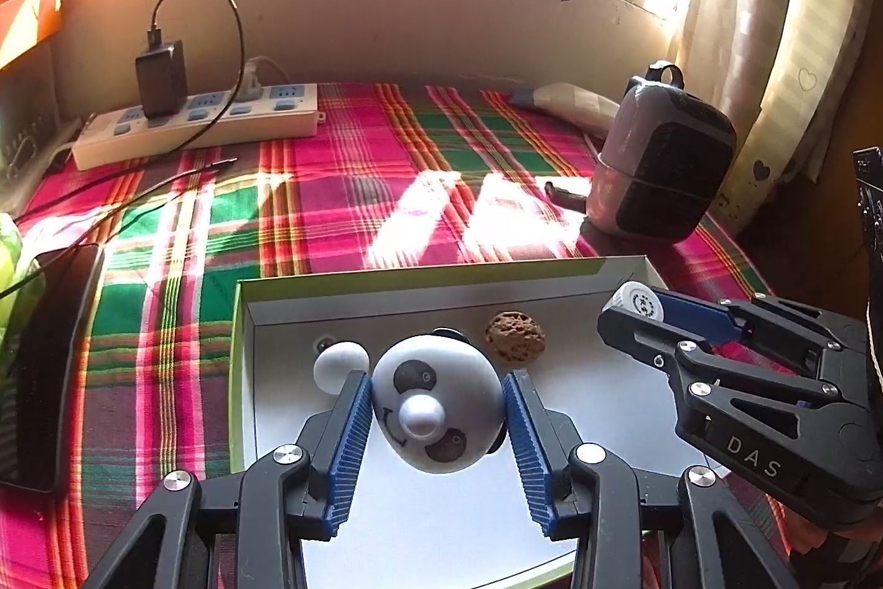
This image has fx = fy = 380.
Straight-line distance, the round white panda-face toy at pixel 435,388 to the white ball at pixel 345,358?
approx. 5.9 centimeters
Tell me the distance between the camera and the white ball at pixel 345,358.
approx. 15.5 centimeters
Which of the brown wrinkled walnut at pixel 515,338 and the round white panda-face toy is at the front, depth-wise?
the round white panda-face toy
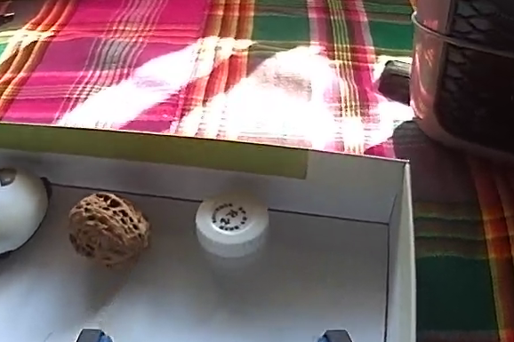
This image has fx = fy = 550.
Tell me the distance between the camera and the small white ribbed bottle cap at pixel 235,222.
approx. 19.7 centimeters
